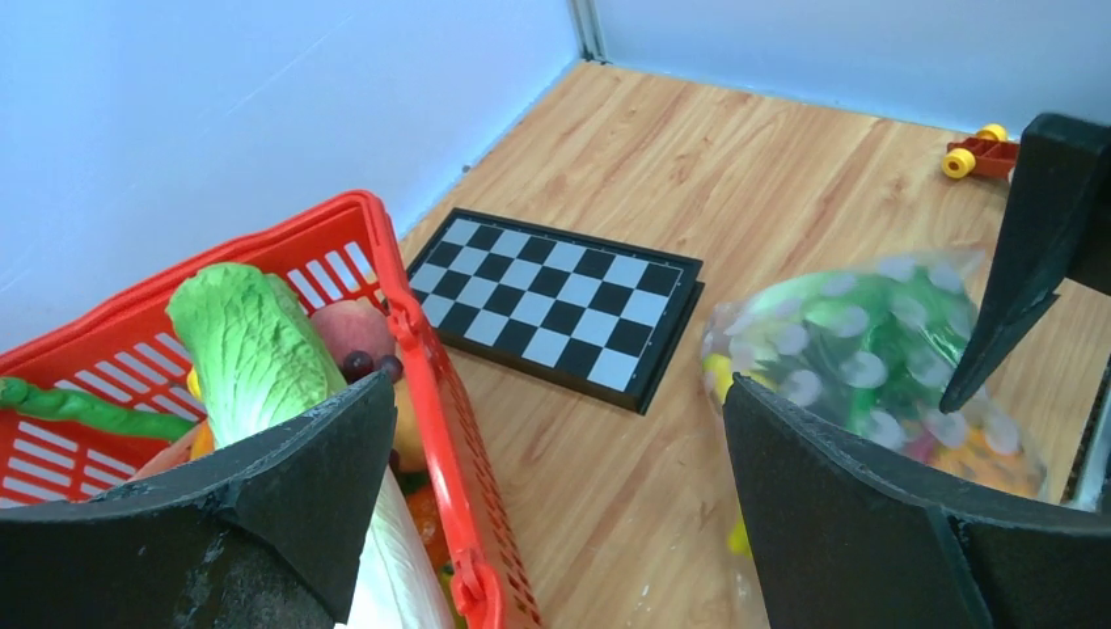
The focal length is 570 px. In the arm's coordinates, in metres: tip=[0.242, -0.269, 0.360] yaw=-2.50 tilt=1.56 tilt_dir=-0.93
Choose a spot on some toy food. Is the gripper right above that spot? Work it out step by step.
Toy food: pixel (55, 405)
Going straight down, the gripper lands at: (691, 627)
Error right in the image ≈ -0.414 m
Error up in the image ≈ 0.122 m
Image right, in the arm's axes = (cos(yaw), sin(yaw)) = (cos(-2.50), sin(-2.50)) = (-0.801, -0.598)
Image up, in the arm's axes = (-sin(yaw), cos(yaw)) = (0.598, -0.801)
Move = error right * image right + error up * image up = -0.414 * (-0.801, -0.598) + 0.122 * (0.598, -0.801) = (0.405, 0.150) m
Target = tip + move = (0.242, -0.269) + (0.405, 0.150) = (0.647, -0.119) m
Distance to move = sqrt(0.405^2 + 0.150^2) = 0.432 m
Lined up (within 0.02 m)? 0.432 >= 0.02, so no
